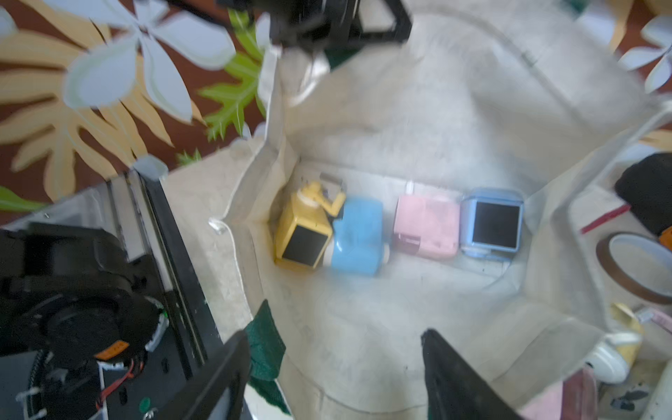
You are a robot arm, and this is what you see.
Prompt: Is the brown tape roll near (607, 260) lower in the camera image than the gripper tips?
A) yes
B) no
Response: B) no

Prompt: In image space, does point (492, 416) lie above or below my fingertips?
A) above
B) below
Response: B) below

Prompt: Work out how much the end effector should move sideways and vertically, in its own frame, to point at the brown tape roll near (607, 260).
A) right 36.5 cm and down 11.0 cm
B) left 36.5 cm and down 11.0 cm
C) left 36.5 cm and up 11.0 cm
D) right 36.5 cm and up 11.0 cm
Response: A) right 36.5 cm and down 11.0 cm

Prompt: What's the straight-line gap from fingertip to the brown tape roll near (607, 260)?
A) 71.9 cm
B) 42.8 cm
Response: B) 42.8 cm

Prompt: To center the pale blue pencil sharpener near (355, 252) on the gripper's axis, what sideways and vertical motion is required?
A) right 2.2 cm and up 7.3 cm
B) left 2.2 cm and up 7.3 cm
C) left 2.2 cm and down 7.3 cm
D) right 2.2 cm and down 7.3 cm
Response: D) right 2.2 cm and down 7.3 cm

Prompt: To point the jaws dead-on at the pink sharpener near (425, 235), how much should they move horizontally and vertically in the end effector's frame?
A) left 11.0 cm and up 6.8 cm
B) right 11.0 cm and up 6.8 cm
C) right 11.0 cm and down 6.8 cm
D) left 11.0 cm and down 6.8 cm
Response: C) right 11.0 cm and down 6.8 cm

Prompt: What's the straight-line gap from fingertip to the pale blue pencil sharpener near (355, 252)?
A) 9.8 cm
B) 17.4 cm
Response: B) 17.4 cm

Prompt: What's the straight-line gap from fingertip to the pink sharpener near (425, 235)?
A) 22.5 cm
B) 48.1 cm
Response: A) 22.5 cm

